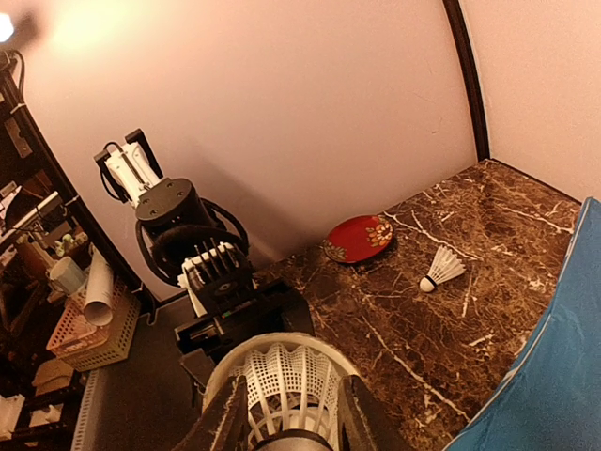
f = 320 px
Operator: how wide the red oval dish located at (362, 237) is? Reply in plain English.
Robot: The breadth of the red oval dish located at (362, 237) is about 15.8 cm.
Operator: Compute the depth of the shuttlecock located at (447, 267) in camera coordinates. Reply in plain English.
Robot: Seen from the camera, the shuttlecock located at (447, 267) lies at a depth of 49.6 cm.
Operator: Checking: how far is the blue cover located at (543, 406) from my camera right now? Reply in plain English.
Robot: The blue cover located at (543, 406) has a depth from the camera of 26.4 cm.
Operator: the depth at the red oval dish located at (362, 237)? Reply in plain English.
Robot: The range from the camera to the red oval dish located at (362, 237) is 70.2 cm.
